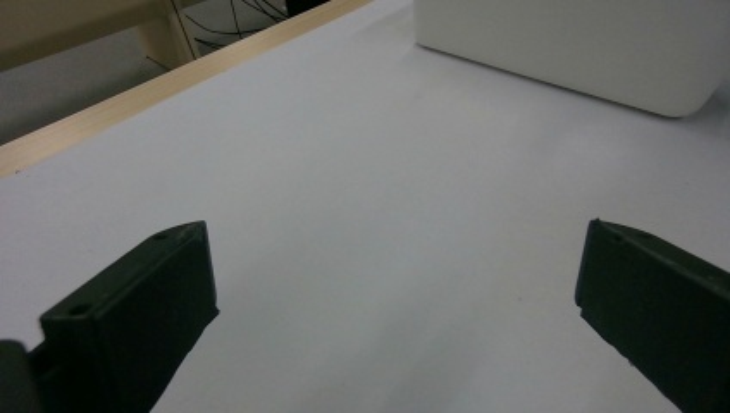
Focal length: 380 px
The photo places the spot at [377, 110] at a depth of 337 millimetres.
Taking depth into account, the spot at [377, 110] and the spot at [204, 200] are 166 millimetres apart.
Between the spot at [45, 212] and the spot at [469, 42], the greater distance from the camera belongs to the spot at [469, 42].
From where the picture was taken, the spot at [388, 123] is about 324 millimetres away.
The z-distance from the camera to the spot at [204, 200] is 267 millimetres.
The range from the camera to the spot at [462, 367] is 182 millimetres.
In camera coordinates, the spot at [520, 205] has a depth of 252 millimetres.
